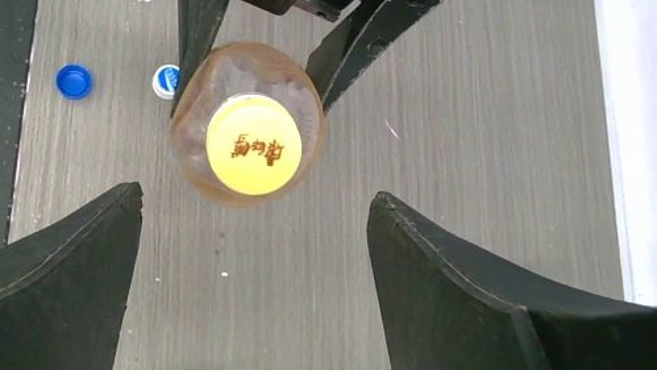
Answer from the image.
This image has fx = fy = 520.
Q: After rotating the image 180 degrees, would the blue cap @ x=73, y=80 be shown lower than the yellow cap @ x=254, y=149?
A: Yes
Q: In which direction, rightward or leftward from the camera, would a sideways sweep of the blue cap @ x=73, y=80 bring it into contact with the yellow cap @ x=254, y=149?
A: Rightward
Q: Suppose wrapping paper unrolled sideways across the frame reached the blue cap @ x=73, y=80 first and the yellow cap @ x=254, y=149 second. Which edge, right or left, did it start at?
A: Left
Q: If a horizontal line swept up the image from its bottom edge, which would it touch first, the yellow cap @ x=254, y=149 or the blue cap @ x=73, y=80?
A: The yellow cap
